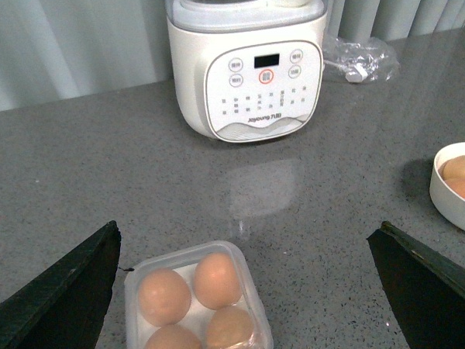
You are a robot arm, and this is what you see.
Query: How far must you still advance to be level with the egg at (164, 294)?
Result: 3.0 inches
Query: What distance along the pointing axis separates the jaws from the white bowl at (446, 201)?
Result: 7.3 inches
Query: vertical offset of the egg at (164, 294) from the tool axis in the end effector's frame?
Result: 5.1 inches down
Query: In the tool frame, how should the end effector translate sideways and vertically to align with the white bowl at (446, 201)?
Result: 9.3 inches right, then 4.9 inches down
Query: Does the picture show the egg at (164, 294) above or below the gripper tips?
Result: below
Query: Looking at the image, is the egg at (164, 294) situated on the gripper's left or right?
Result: left
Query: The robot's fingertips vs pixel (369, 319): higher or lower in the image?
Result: higher
